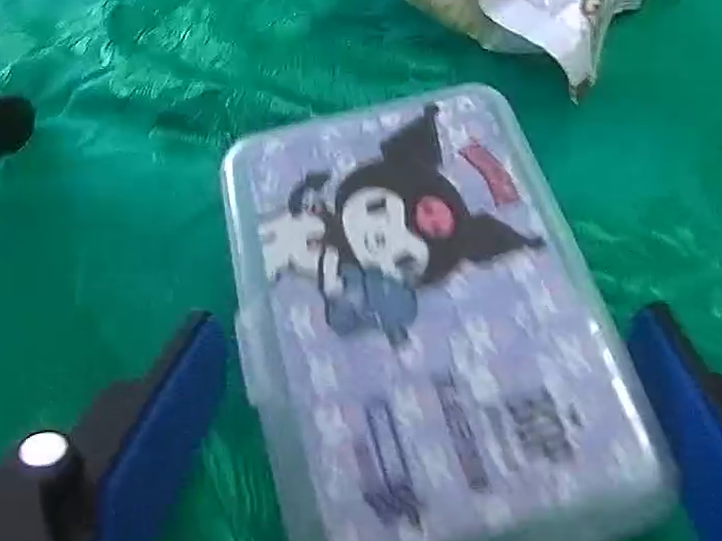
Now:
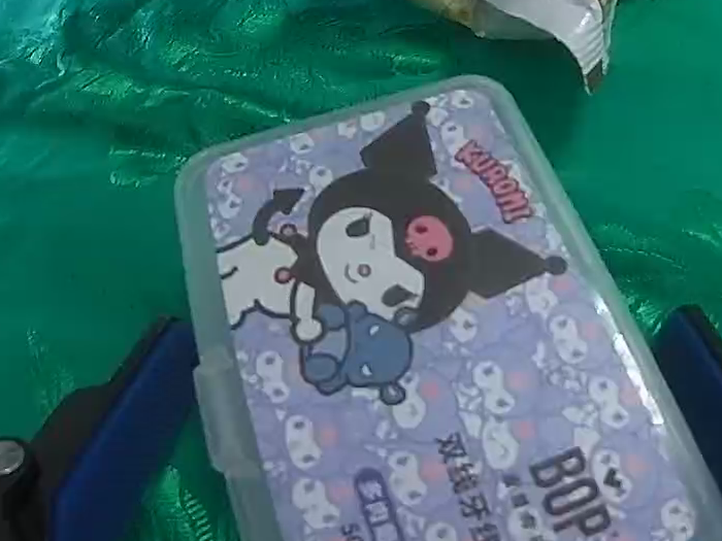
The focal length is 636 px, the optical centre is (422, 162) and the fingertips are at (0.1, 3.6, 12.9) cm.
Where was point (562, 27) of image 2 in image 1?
[556, 45]
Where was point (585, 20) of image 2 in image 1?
[576, 39]
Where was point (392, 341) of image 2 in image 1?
[400, 297]
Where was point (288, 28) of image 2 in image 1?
[314, 32]
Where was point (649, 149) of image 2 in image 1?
[626, 157]
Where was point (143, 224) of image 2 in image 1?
[184, 199]
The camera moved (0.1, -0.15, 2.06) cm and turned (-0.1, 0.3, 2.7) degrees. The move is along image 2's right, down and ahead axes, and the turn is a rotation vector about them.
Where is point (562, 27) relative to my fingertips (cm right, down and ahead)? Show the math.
Same point in image 1: (556, 45)
Lens distortion: small
With the camera's turn undone = (556, 45) rotated by (0.1, -0.3, -2.7) degrees = (547, 38)
Parallax in x = 547 - 562 = -15 px
Pixels from centre = 547 - 422 = 125 px
Depth = (focal length · move right - pixels from centre · move ahead) / parallax = (636 · 0.1 - 125 · 2.06) / (-15) = (63.6 - 257.5) / (-15) = -193.9 / (-15) = 12.9 cm
Right of the camera = (x - centre x) · depth / focal length = (562 - 422) · 12.9 / 636 = 2.8 cm
Down from the camera = (y - centre y) · depth / focal length = (27 - 162) · 12.9 / 636 = -2.7 cm
From the fingertips = (right, down, depth) - fingertips = (2.8, -2.7, 12.9) - (0.1, 3.6, 12.9) = (2.7, -6.3, 0.0) cm
Would closing now pinch that exact spot? no
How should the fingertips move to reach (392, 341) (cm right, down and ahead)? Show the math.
Same point in image 1: (400, 297)
Lens distortion: small
With the camera's turn undone = (400, 297) rotated by (0.1, -0.3, -2.7) degrees = (403, 297)
Parallax in y = 297 - 341 = -44 px
Pixels from centre = 297 - 162 = 135 px
Depth = (focal length · move down - pixels from centre · move ahead) / parallax = (636 · (-0.15) - 135 · 2.06) / (-44) = (-95.4 - 278.1) / (-44) = -373.5 / (-44) = 8.5 cm
Right of the camera = (x - centre x) · depth / focal length = (392 - 422) · 8.5 / 636 = -0.4 cm
Down from the camera = (y - centre y) · depth / focal length = (341 - 162) · 8.5 / 636 = 2.4 cm
From the fingertips = (right, down, depth) - fingertips = (-0.4, 2.4, 8.5) - (0.1, 3.6, 12.9) = (-0.5, -1.2, -4.4) cm
Would closing now pinch that exact spot? no
